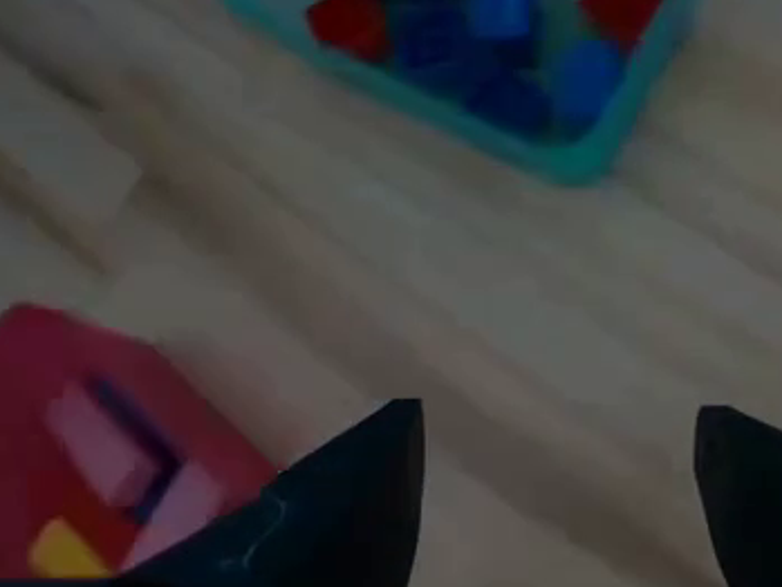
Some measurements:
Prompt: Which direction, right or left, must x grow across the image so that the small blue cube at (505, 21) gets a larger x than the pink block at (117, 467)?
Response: right

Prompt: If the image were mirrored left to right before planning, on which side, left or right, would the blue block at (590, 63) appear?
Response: left

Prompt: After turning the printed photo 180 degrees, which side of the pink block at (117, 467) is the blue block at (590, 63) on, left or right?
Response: left

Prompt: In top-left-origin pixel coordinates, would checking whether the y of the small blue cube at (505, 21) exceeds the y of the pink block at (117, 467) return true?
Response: no

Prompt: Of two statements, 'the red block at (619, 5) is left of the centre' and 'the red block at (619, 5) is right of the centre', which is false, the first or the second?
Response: the first

